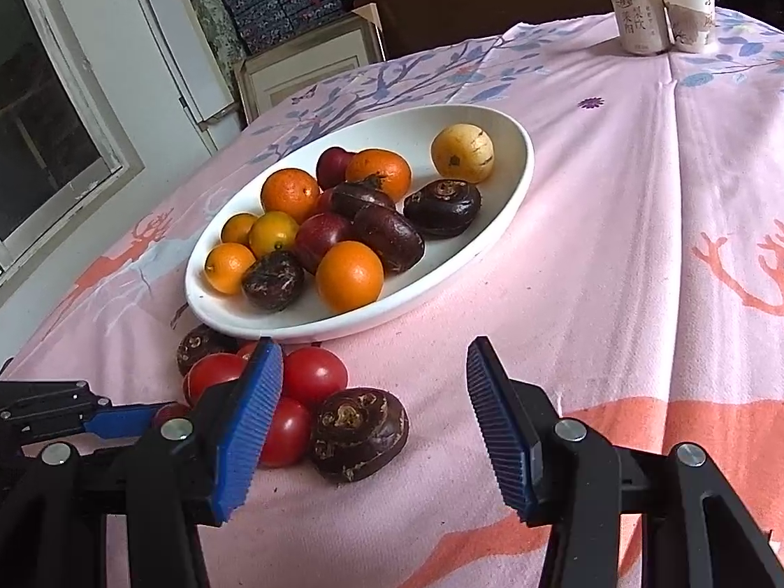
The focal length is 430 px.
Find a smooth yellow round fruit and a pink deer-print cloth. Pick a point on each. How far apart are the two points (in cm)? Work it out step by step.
Smooth yellow round fruit: pixel (460, 147), depth: about 27.2 cm
Pink deer-print cloth: pixel (713, 264), depth: about 15.9 cm
Offset across the image: about 12.8 cm
Depth offset = 27.2 - 15.9 = 11.3 cm
Distance = sqrt(offset across the image^2 + depth offset^2) = sqrt(12.8^2 + 11.3^2) = 17.1 cm
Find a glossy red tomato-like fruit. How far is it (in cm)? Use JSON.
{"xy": [289, 435], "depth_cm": 16.3}
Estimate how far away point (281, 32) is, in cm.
156.0
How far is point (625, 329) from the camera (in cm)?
15.9
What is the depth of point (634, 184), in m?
0.232
